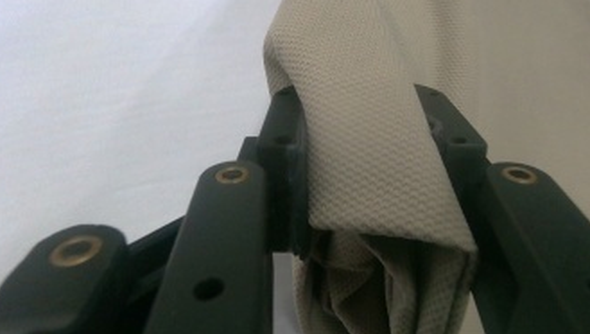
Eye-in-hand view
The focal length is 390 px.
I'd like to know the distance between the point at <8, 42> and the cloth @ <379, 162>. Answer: Around 5 inches
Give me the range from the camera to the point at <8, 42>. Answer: Around 6 inches
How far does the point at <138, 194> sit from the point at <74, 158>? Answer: Around 1 inch
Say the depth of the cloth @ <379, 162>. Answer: Around 3 inches
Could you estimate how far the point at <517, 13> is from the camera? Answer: Around 7 inches
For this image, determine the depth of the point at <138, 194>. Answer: Around 5 inches
